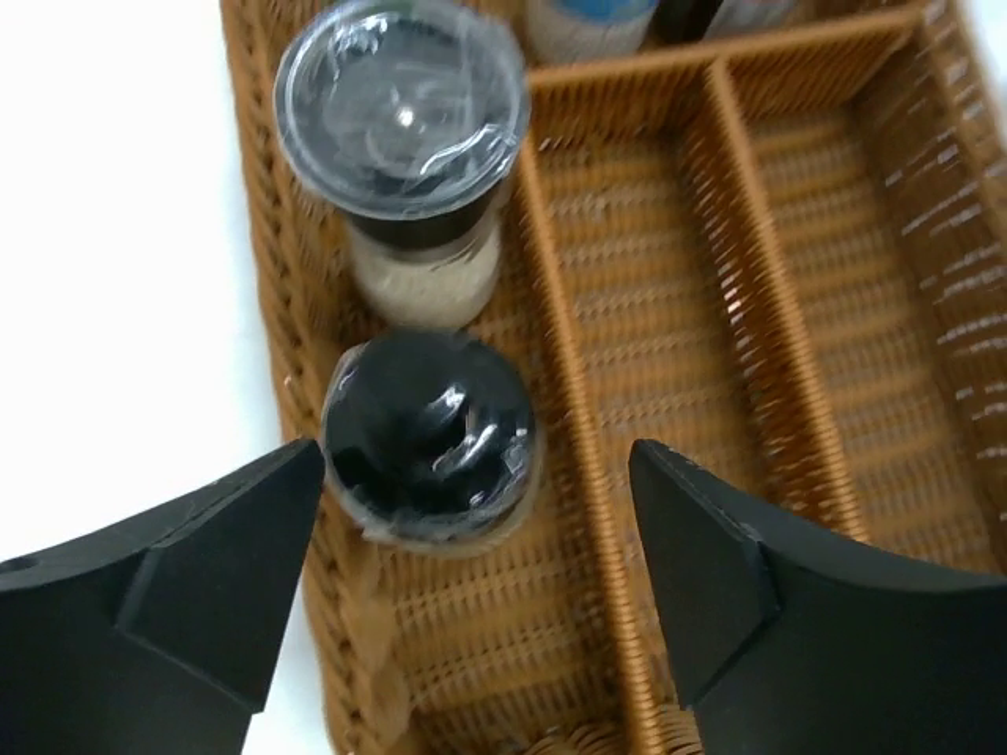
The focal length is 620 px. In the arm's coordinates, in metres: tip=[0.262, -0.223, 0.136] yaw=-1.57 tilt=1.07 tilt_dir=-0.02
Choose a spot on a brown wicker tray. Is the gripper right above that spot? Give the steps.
Brown wicker tray: at (752, 274)
Spot straight below the gripper: (472, 454)
Offset right in the picture ≈ 0.113 m
Offset up in the picture ≈ 0.078 m
Picture right, in the arm's axes = (cos(yaw), sin(yaw)) = (cos(-1.57), sin(-1.57)) = (0.001, -1.000)
Picture up, in the arm's axes = (-sin(yaw), cos(yaw)) = (1.000, 0.001)
Move = offset right × picture right + offset up × picture up = 0.113 × (0.001, -1.000) + 0.078 × (1.000, 0.001) = (0.078, -0.113) m
Goal = tip + move = (0.262, -0.223) + (0.078, -0.113) = (0.340, -0.336) m
Length of the move = √(0.078² + (-0.113)²) = 0.137 m
Lined up (within 0.02 m)? 0.137 ≥ 0.02, so no
